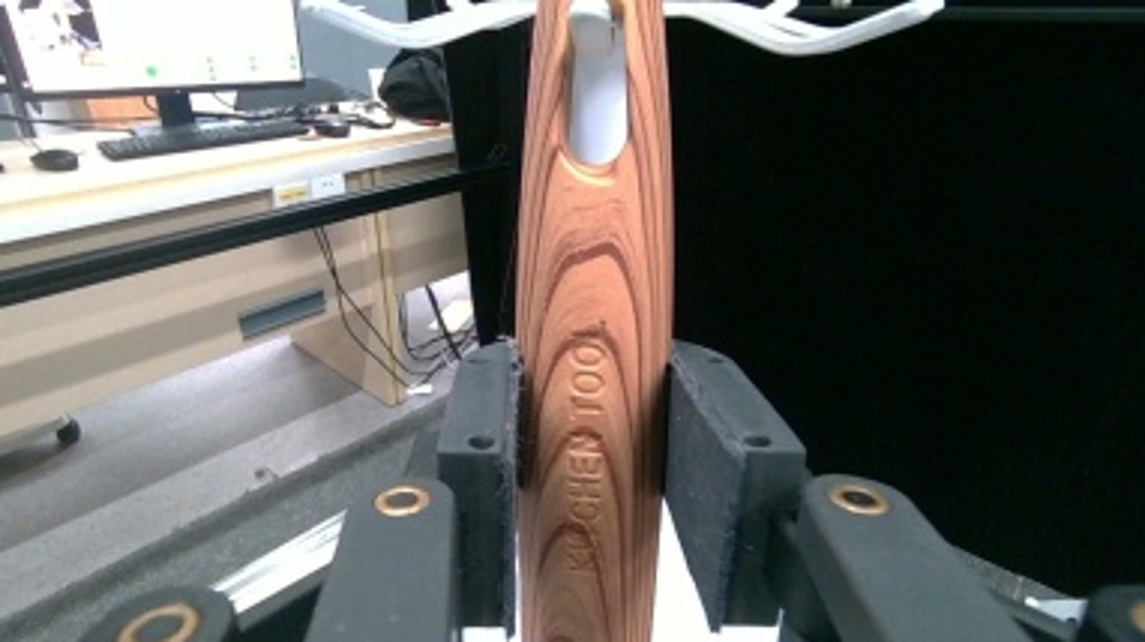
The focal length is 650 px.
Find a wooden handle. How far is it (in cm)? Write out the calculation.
Location: (594, 226)
Endpoints: (526, 360), (666, 360)
Apparent span = 666 - 526 = 140 px
Physical span ≈ 2.1 cm
Distance from the camera = focal length · physical span / apparent span = 650 · 2.1 / 140 = 9.8 cm
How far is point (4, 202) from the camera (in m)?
1.071
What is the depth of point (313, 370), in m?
1.996
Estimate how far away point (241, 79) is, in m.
1.574
